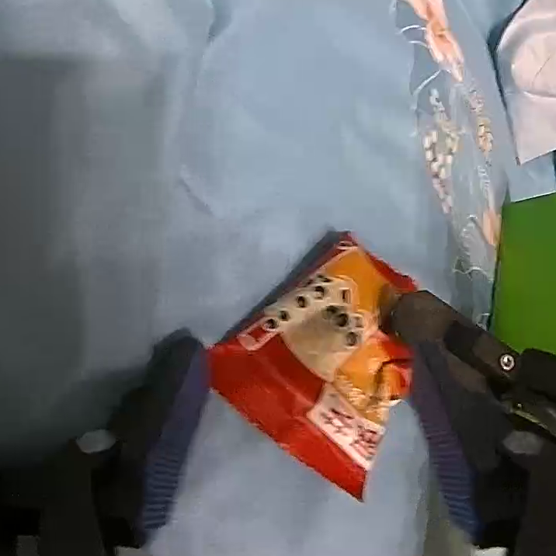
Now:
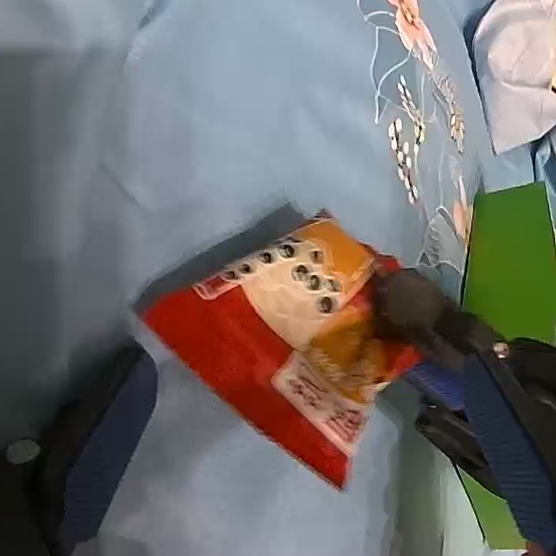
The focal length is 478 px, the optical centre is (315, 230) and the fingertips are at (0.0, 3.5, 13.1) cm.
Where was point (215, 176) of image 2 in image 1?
[278, 186]
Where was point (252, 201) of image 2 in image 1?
[308, 215]
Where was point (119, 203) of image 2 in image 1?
[194, 213]
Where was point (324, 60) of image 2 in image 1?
[364, 75]
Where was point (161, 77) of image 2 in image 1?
[226, 92]
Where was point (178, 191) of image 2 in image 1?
[246, 201]
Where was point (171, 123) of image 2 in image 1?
[237, 135]
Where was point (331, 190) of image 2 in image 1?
[375, 201]
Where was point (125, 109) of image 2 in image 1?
[196, 123]
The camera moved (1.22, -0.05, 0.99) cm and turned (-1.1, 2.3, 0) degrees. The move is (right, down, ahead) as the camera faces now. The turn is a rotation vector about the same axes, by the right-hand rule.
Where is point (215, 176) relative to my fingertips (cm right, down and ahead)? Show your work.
Match in image 1: (278, 186)
Lens distortion: small
Corrected for the turn = (278, 186) rotated by (1.1, -2.3, 0) degrees = (259, 177)
Disparity in x = 259 - 215 = 44 px
Pixels from centre = 259 - 315 = -56 px
Depth = (focal length * move right - pixels from centre * move ahead) / disparity = (478 * 1.22 - (-56) * 0.99) / 44 = (583.16 - (-55.44)) / 44 = 638.6 / 44 = 14.5 cm
Right of the camera = (x - centre x) * depth / focal length = (215 - 315) * 14.5 / 478 = -3.0 cm
Down from the camera = (y - centre y) * depth / focal length = (176 - 230) * 14.5 / 478 = -1.6 cm
Offset = (right, down, depth) - fingertips = (-3.0, -1.6, 14.5) - (0.0, 3.5, 13.1) = (-3.0, -5.1, 1.4) cm
Between the fingers? no
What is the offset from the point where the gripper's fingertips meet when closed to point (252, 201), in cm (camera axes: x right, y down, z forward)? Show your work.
Match in image 1: (308, 215)
Lens distortion: small
Corrected for the turn = (308, 215) rotated by (1.1, -2.3, 0) degrees = (289, 206)
Disparity in x = 289 - 252 = 37 px
Pixels from centre = 289 - 315 = -26 px
Depth = (focal length * move right - pixels from centre * move ahead) / disparity = (478 * 1.22 - (-26) * 0.99) / 37 = (583.16 - (-25.74)) / 37 = 608.9 / 37 = 16.5 cm
Right of the camera = (x - centre x) * depth / focal length = (252 - 315) * 16.5 / 478 = -2.2 cm
Down from the camera = (y - centre y) * depth / focal length = (201 - 230) * 16.5 / 478 = -1.0 cm
Offset = (right, down, depth) - fingertips = (-2.2, -1.0, 16.5) - (0.0, 3.5, 13.1) = (-2.2, -4.5, 3.4) cm
Between the fingers? no
